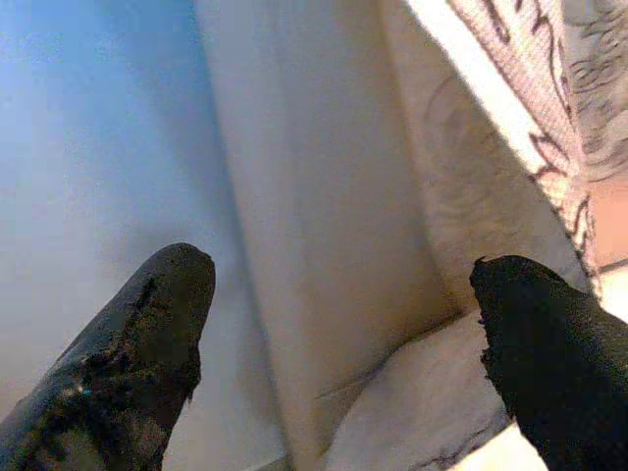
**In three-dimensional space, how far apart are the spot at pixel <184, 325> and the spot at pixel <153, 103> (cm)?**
25cm

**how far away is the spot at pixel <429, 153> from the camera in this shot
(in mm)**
214mm

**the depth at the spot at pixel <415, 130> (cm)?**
20cm

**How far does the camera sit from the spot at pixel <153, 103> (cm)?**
29cm

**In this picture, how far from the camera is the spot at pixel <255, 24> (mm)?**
161mm

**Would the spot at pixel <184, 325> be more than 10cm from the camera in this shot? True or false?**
false

